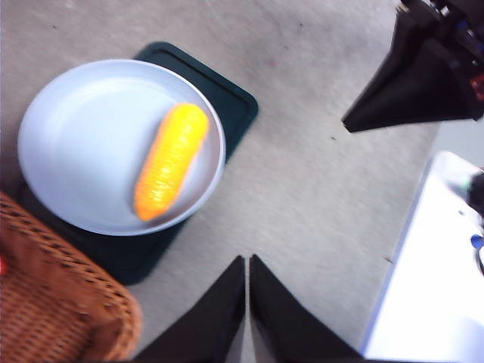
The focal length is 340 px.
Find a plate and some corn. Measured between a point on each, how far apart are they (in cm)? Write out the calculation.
Plate: at (89, 126), depth ~ 38.9 cm
Corn: at (184, 128), depth ~ 36.6 cm
Offset in the image plane ~ 11.1 cm
Depth offset = 38.9 - 36.6 = 2.3 cm
Straight-line distance = sqrt(offset in the image plane**2 + depth offset**2) = sqrt(11.1**2 + 2.3**2) = 11.3 cm
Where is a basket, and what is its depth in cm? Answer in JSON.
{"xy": [66, 311], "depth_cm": 31.3}
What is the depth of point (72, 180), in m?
0.361
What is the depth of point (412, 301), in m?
0.392
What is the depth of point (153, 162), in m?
0.355
